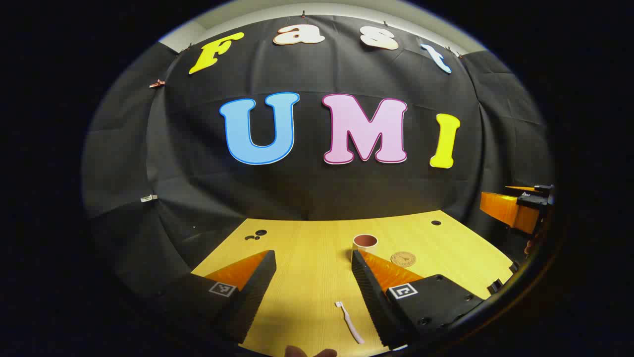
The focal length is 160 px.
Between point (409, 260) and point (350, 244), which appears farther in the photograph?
point (350, 244)

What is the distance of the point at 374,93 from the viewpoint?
0.49 m

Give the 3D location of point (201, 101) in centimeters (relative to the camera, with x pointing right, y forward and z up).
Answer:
(-48.9, 45.2, 38.5)

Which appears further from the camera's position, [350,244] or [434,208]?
[434,208]

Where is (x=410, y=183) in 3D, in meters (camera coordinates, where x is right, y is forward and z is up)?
(0.448, 0.667, -0.006)

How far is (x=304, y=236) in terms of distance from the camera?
2.056 ft

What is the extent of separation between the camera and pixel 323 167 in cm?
62.3

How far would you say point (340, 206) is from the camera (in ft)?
2.34

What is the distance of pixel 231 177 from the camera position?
61.9cm

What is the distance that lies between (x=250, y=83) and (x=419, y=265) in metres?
0.96

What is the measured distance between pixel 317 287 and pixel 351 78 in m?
0.80

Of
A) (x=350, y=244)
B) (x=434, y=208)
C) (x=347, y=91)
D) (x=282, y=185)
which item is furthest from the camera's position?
(x=434, y=208)

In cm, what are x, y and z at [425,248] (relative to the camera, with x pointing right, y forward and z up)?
(42.5, 46.1, -29.3)

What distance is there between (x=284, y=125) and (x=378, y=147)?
37.8 centimetres

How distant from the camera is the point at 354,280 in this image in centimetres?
37.2

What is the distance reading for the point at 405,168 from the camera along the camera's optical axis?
2.078 ft

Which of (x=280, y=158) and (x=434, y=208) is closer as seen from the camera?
(x=280, y=158)

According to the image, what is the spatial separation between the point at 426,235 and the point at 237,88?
41.30 inches

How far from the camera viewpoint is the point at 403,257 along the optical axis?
17.25 inches

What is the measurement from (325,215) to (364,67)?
0.76 metres

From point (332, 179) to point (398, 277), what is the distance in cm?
56.9

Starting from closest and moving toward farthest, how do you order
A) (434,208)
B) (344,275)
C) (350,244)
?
(344,275) → (350,244) → (434,208)

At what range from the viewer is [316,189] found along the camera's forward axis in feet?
2.19
